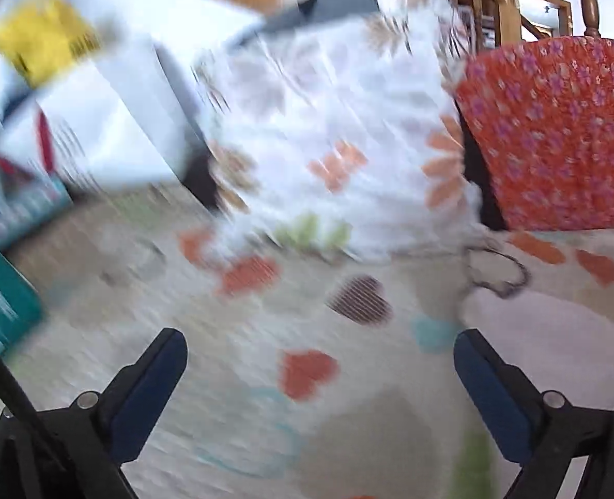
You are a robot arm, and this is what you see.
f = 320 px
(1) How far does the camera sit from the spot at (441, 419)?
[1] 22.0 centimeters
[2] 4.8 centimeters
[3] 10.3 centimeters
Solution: 1
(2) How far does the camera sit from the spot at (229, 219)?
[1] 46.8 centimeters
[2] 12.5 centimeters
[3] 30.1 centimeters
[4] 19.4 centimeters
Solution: 1
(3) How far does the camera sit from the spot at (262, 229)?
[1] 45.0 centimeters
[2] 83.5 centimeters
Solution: 1
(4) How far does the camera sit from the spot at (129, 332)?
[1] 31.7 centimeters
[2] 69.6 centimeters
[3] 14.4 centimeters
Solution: 1
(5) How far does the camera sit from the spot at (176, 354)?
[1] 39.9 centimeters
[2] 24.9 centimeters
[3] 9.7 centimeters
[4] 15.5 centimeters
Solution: 3
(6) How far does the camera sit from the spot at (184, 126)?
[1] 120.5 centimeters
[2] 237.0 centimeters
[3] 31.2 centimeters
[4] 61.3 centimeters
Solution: 4
